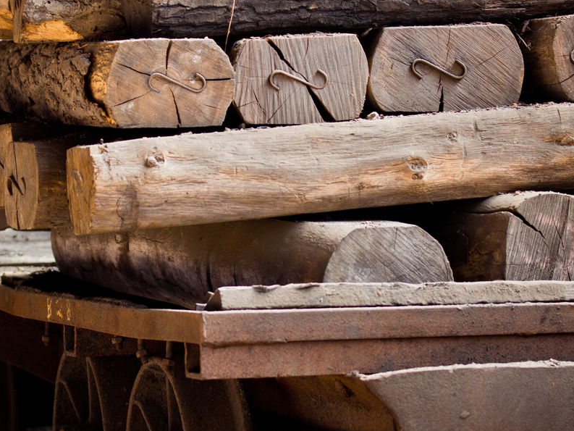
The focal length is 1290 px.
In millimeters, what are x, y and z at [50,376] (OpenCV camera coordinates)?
(-930, 632, 5036)

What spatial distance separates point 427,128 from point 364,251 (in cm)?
49

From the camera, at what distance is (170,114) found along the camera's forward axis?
11.8ft

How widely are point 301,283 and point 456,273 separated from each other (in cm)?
63

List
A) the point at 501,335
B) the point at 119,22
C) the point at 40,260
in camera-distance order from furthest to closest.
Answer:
1. the point at 40,260
2. the point at 119,22
3. the point at 501,335

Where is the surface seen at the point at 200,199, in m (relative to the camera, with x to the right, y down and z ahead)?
(-0.24, -0.04, 3.53)

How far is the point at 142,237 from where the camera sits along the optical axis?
4.16 metres

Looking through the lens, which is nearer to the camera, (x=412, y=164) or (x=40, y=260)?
(x=412, y=164)

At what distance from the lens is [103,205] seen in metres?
3.43

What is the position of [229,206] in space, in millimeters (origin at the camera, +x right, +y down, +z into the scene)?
(-158, -26, 3549)

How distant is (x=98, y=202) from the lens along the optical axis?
11.2ft

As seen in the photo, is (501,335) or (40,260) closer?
(501,335)

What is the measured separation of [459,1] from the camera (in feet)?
13.2

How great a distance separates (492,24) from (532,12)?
0.84ft

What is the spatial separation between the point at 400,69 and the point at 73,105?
97cm

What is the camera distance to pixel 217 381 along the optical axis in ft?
13.0

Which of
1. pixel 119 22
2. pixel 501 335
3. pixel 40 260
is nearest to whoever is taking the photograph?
pixel 501 335

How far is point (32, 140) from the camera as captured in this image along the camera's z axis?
4.14m

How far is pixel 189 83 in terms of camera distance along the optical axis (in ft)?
11.8

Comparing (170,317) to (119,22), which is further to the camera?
(119,22)

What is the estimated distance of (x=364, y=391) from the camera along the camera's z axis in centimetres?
325

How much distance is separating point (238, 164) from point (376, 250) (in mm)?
452

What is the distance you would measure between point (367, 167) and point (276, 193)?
282 millimetres
